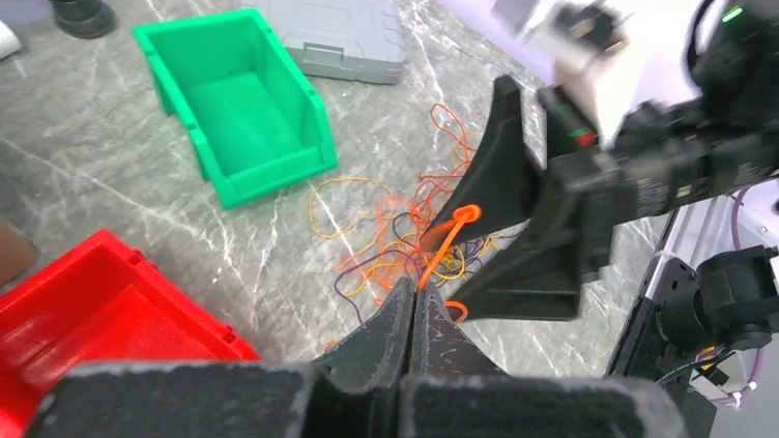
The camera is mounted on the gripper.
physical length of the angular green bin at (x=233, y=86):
7.3 inches
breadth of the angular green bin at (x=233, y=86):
4.7 inches
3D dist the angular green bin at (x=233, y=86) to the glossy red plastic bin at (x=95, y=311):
10.8 inches
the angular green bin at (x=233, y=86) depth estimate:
19.7 inches
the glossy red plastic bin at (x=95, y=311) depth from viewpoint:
14.0 inches
